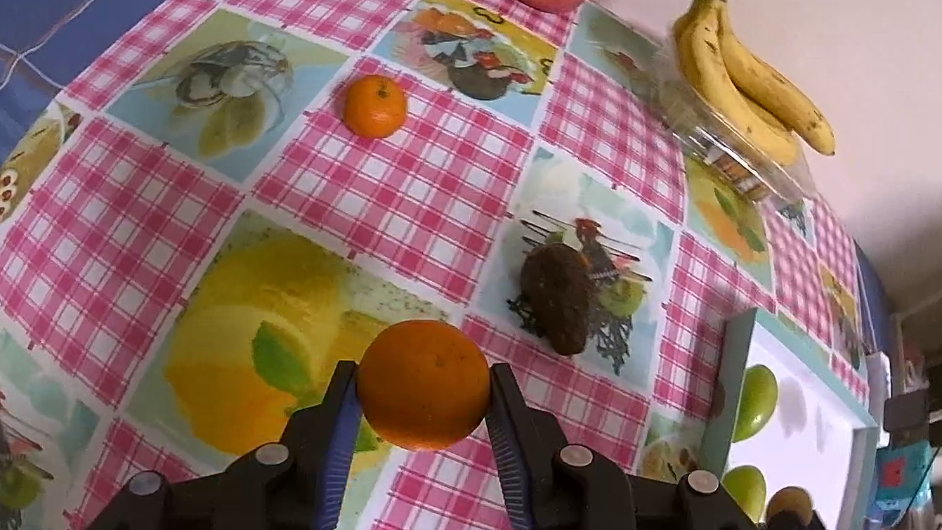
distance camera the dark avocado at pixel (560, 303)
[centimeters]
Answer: It's 19.5 cm away.
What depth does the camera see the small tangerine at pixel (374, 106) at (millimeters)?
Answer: Depth: 211 mm.
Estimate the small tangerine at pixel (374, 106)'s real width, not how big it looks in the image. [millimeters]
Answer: About 32 mm.
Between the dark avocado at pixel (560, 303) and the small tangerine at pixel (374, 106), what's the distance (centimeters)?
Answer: I'd say 13.4 cm.
